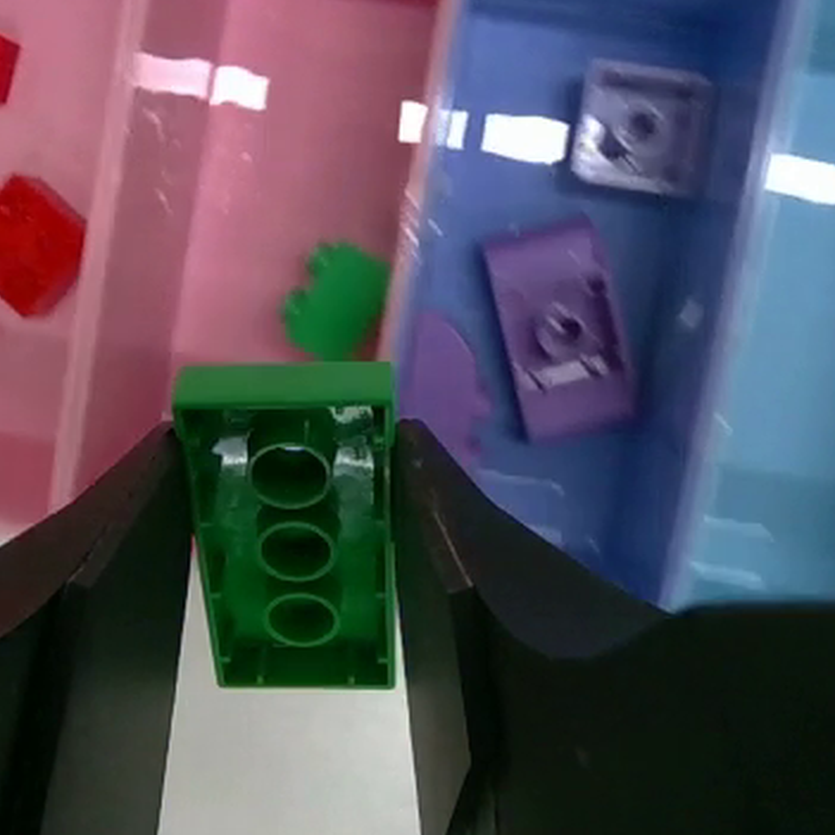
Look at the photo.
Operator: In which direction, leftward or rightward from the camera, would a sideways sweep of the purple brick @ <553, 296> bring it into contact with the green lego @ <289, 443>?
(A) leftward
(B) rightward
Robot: A
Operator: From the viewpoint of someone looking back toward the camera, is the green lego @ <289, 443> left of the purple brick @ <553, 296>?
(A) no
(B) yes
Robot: A
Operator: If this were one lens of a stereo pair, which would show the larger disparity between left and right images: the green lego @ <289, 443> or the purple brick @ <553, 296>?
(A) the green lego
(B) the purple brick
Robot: A
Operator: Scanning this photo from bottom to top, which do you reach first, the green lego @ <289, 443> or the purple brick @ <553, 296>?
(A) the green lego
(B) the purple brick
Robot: A
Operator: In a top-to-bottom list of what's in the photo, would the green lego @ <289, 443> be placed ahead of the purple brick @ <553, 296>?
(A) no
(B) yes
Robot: A
